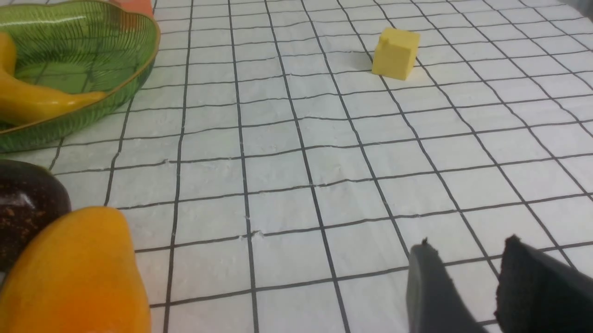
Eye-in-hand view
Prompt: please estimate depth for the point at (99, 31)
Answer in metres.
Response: 0.461 m

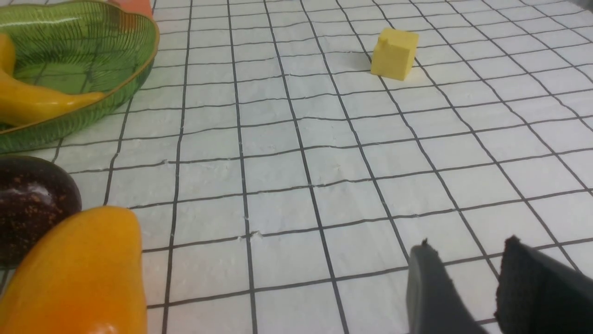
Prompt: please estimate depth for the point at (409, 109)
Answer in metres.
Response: 0.400 m

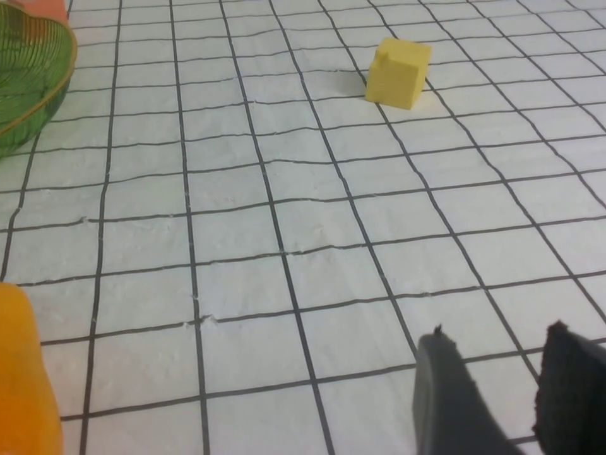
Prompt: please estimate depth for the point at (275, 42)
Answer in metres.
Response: 0.511 m

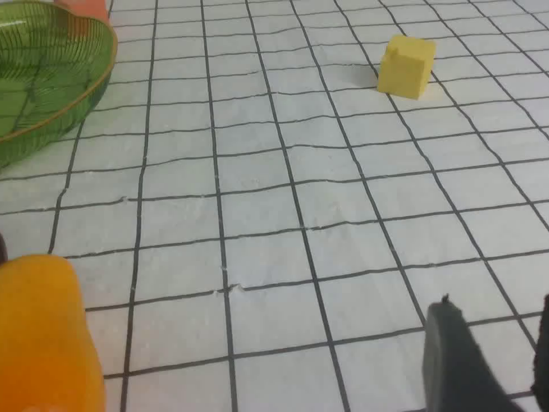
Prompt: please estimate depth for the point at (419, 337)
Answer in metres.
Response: 0.269 m

